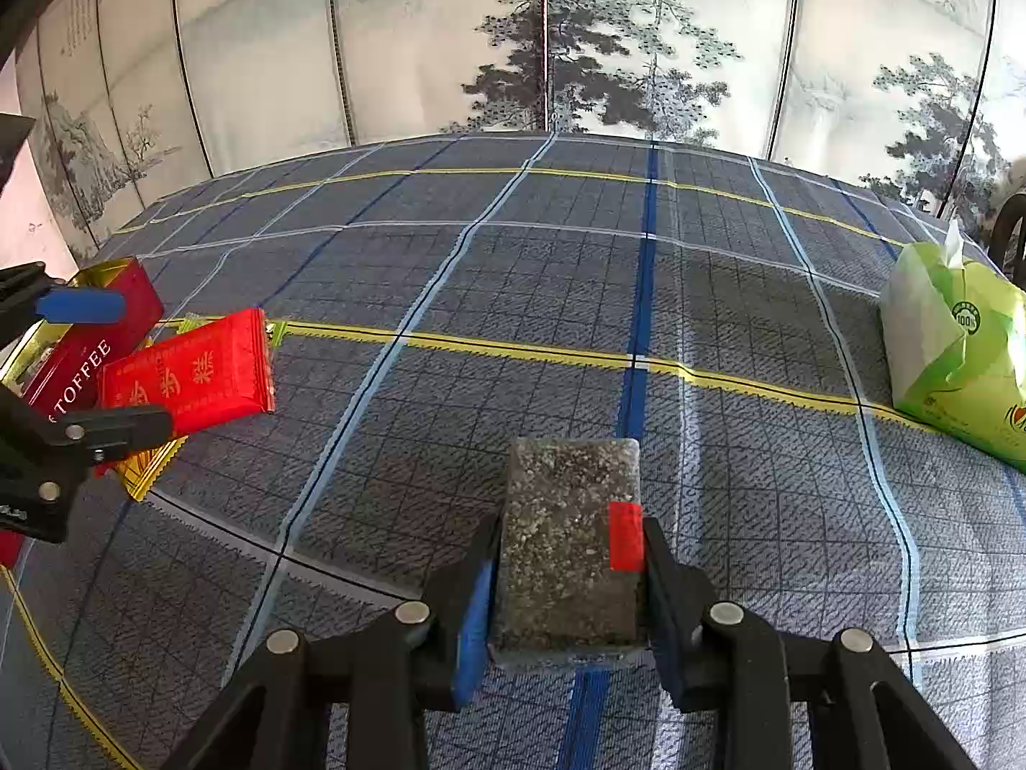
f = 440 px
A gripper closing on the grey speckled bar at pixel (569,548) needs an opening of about 34 millimeters.
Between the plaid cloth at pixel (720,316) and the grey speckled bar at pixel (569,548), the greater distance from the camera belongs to the plaid cloth.
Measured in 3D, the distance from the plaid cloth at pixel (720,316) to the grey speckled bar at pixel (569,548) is 145 millimeters.
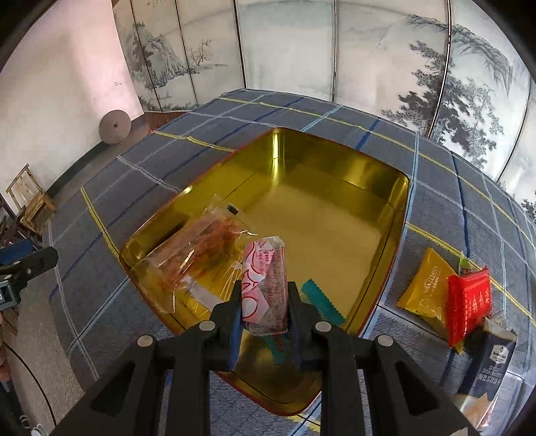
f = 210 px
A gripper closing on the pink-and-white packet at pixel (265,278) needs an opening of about 23 millimeters.
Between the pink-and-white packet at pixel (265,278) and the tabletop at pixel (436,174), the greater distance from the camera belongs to the tabletop.
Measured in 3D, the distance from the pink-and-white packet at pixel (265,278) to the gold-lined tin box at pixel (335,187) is 175 millimeters.
